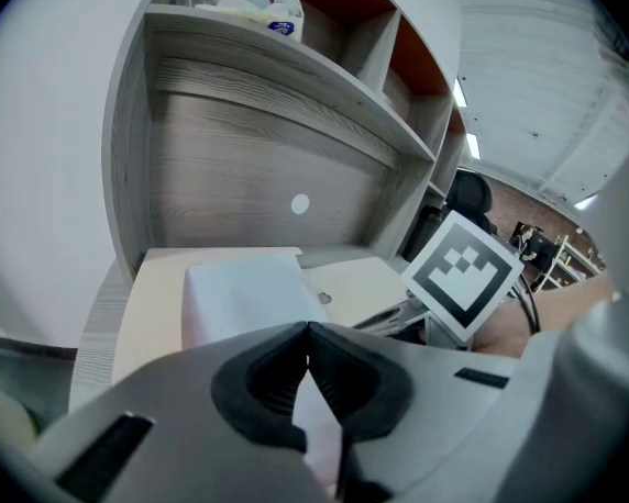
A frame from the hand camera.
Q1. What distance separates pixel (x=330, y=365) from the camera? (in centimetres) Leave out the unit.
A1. 8.1

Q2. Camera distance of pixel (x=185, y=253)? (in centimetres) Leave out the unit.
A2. 19.3

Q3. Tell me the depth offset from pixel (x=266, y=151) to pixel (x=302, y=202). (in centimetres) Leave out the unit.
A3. 10.9

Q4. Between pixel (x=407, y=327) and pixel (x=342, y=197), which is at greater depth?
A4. pixel (x=342, y=197)

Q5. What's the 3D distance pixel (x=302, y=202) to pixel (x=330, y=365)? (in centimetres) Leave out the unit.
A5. 34.8

